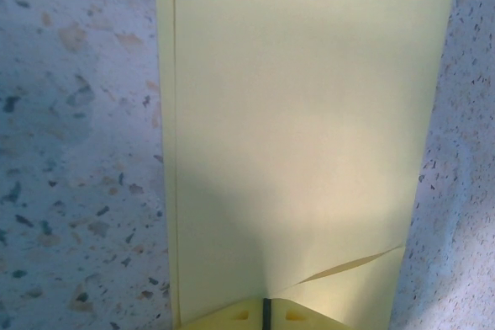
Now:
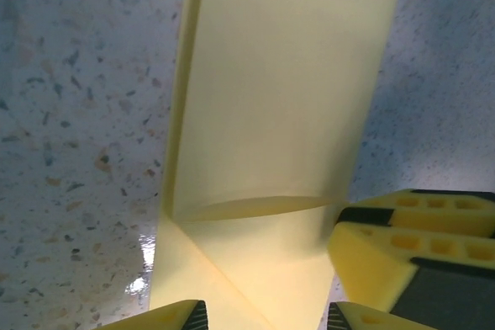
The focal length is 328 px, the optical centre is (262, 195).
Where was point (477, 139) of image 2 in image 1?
out of view
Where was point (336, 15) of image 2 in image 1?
[369, 37]
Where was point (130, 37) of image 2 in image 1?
[89, 144]
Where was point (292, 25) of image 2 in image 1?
[311, 66]
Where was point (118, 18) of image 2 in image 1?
[67, 125]
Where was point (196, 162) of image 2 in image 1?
[205, 264]
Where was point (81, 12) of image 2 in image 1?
[13, 133]
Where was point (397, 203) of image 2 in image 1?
moved
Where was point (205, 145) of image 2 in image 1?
[214, 242]
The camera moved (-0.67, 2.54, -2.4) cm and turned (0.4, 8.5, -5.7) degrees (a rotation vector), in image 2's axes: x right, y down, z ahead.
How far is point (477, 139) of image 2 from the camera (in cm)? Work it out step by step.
In image 1: out of view, so can't triangulate
Depth by eye ≈ 29.8 cm
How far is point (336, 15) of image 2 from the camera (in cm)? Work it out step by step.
In image 1: (369, 37)
Lens distortion: small
Without the rotation = (369, 37) rotated by (-0.4, -8.5, 5.7) degrees = (331, 54)
Shift in y = 54 − 15 = 39 px
Pixels from centre = 54 − 195 = -141 px
Depth = (focal length × move down − pixels from centre × move ahead) / shift = (328 × 2.54 − (-141) × (-2.4)) / 39 = (833.12 − 338.4) / 39 = 494.72 / 39 = 12.7 cm
